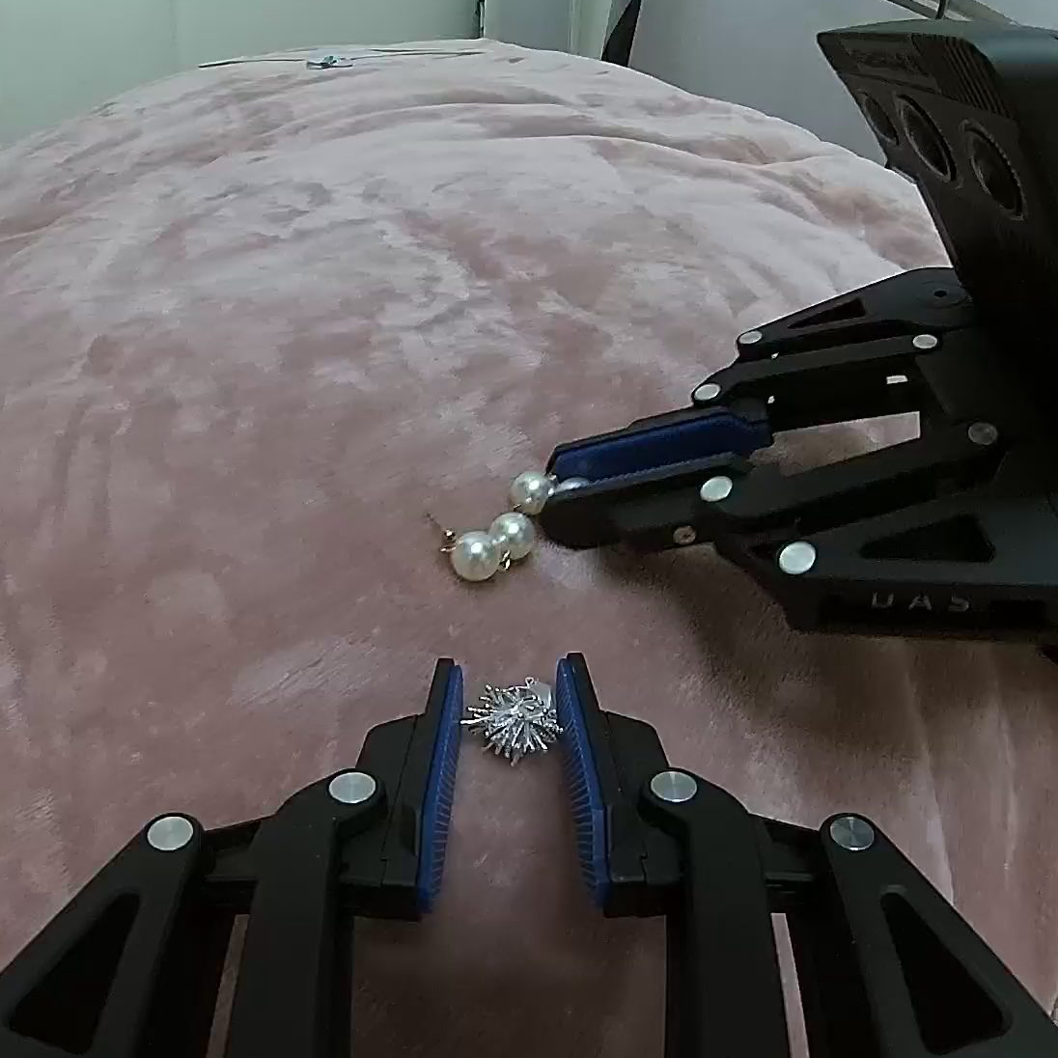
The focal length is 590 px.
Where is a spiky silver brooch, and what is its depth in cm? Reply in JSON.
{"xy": [515, 718], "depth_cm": 11.6}
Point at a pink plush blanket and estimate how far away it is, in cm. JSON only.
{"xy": [264, 327], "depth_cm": 18.1}
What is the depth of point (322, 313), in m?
0.19
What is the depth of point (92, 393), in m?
0.15
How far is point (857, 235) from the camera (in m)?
0.31
